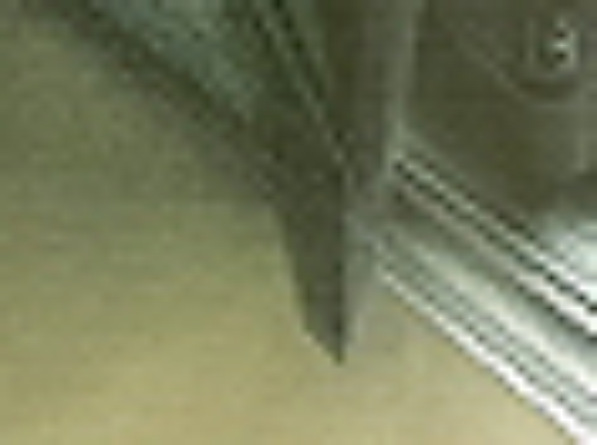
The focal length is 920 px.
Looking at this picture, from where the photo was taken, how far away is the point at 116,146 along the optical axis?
1444 mm

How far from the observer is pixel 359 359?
1245 millimetres

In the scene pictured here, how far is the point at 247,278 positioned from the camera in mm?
1331

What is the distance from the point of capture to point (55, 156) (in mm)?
1455

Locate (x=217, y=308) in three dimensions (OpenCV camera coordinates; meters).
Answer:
(-0.104, 0.115, 1.318)

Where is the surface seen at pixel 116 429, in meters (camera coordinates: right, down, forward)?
(-0.222, 0.262, 1.282)

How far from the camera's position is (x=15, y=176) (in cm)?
145.4

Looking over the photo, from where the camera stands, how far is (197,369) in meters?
1.289

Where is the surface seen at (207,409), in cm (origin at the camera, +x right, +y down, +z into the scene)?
(-11.0, 23.9, 126.8)

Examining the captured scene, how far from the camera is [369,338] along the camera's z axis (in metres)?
1.250

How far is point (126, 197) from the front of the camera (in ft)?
4.632

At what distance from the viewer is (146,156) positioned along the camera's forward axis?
1434mm
